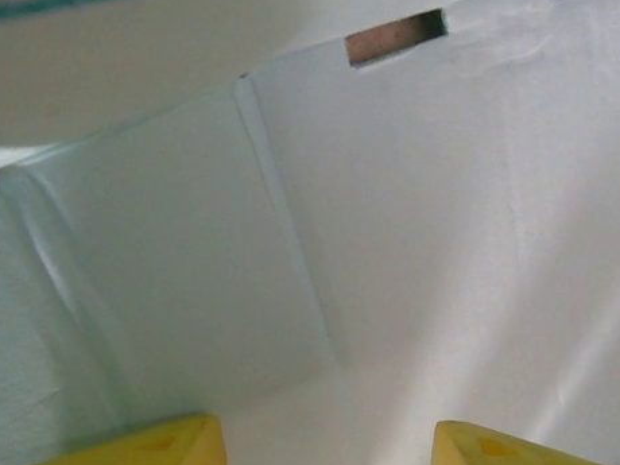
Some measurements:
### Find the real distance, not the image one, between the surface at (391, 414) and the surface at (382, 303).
Somewhere around 1.1 inches.

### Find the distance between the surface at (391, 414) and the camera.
It's roughly 4.5 inches from the lens.

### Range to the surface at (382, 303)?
I'd say 4.1 inches.

